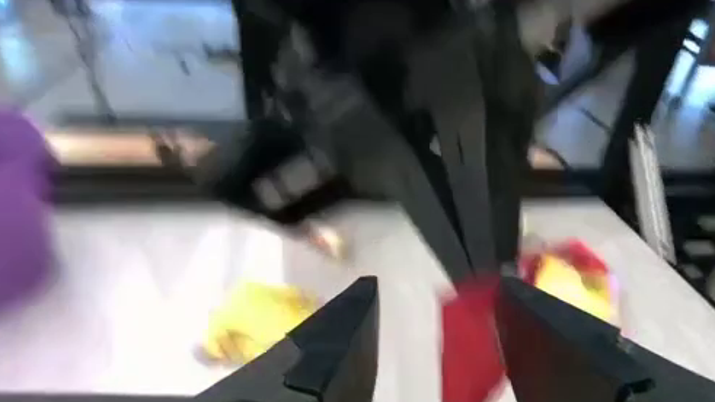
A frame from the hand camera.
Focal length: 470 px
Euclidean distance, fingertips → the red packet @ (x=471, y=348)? 21 mm.
